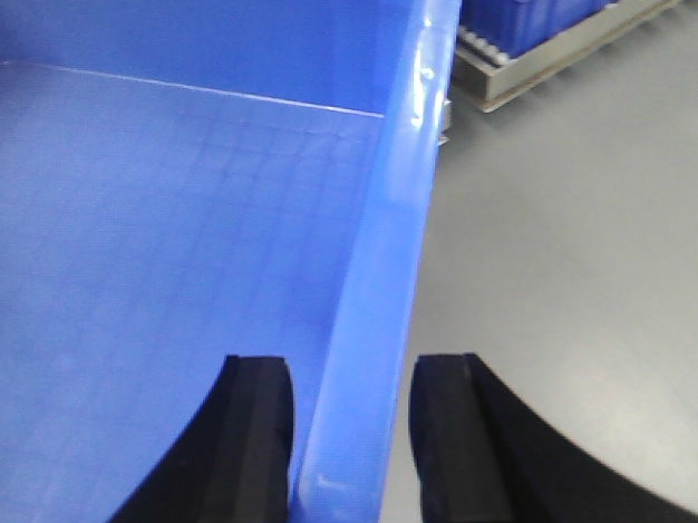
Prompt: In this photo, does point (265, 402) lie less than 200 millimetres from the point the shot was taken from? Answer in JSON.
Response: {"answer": true}

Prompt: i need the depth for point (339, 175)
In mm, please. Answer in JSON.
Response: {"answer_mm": 339}

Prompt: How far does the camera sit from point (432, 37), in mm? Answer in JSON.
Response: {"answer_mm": 201}

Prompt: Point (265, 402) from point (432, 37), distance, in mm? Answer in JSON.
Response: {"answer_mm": 156}

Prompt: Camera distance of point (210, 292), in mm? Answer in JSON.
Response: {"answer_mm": 292}

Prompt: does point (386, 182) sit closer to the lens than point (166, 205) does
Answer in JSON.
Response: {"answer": true}

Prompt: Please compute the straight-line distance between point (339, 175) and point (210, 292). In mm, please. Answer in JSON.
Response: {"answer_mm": 108}

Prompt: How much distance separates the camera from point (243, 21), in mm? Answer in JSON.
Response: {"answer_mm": 321}

